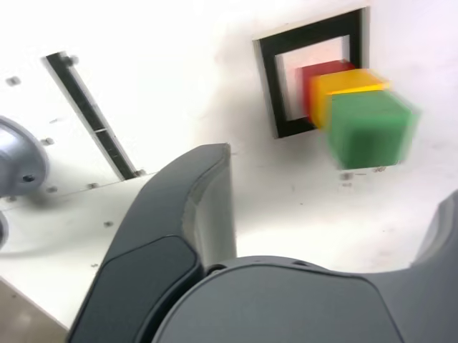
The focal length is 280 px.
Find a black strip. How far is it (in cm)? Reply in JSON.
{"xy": [58, 61], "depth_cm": 25.5}
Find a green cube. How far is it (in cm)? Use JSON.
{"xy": [369, 128], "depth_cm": 17.2}
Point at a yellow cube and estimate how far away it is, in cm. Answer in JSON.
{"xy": [356, 80], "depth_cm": 20.9}
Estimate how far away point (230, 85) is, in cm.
27.4
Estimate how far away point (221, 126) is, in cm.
30.0
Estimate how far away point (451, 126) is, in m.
0.308
